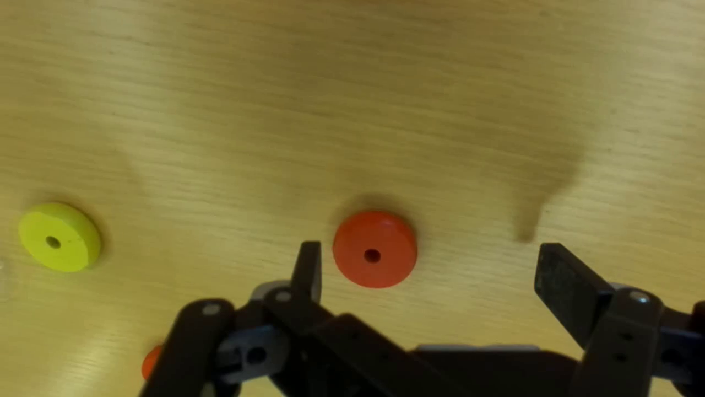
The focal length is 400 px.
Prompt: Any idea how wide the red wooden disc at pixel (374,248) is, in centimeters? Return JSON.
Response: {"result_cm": 3.7}

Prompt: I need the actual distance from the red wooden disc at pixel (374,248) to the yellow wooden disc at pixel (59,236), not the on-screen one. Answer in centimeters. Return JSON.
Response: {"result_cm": 15.3}

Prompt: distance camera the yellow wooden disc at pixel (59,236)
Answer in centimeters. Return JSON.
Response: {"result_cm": 19.6}

